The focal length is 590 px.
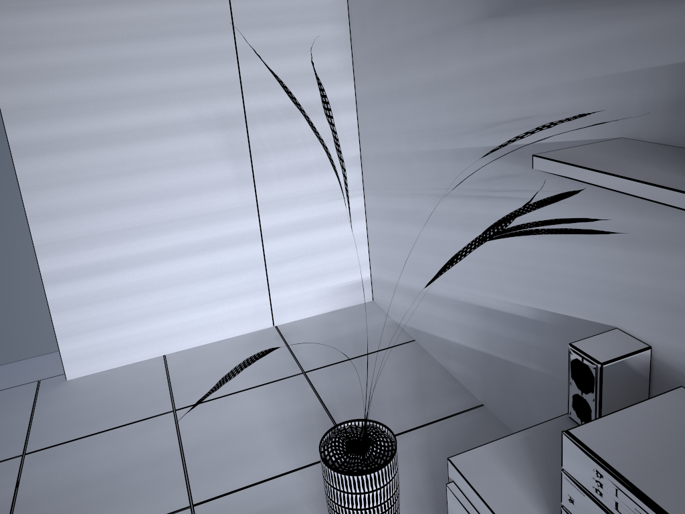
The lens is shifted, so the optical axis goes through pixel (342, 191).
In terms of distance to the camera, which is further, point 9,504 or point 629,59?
point 9,504

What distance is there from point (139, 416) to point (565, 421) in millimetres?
1820

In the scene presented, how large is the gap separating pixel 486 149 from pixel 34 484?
83.0 inches

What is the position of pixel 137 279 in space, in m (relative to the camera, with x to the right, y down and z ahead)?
(-1.03, 0.44, 2.95)

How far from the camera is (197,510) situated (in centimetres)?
204

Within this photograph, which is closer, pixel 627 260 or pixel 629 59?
pixel 629 59

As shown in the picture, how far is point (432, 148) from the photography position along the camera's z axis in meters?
2.47

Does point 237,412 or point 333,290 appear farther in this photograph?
point 333,290

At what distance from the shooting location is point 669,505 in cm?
100

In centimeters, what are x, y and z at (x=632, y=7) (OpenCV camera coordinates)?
(70, -44, 141)

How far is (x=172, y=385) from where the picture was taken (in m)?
2.81

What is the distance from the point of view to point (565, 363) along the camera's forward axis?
1896mm

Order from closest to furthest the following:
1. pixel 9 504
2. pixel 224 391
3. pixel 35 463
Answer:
pixel 9 504 → pixel 35 463 → pixel 224 391

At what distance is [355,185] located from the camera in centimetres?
327

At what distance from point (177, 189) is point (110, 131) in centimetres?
42

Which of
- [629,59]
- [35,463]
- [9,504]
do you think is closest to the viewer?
[629,59]

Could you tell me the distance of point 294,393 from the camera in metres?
2.65

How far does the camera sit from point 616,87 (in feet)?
4.93

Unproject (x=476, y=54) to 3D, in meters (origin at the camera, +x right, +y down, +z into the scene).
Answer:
(0.47, -0.48, 2.05)

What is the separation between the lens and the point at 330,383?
2.70 meters

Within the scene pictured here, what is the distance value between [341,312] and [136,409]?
3.95 ft

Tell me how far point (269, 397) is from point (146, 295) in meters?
0.85

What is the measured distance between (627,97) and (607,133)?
12 centimetres
